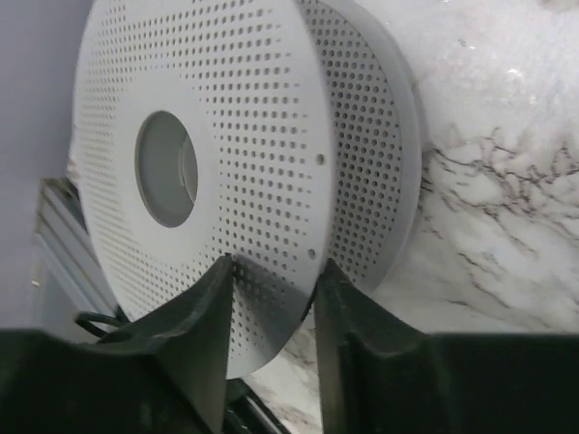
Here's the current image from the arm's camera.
* **the spot at (308, 345) vs the spot at (500, 274) nearer:** The spot at (500, 274).
* **the spot at (228, 427) z-depth:** 11.0 in.
* **the spool at (237, 129) depth (from camera):** 5.0 in.
* **the spot at (224, 48) depth value:** 5.0 in.
* **estimated depth of the spot at (207, 224):** 5.8 in.
* **depth separation the spot at (564, 140) to the spot at (77, 12):** 8.5 in.
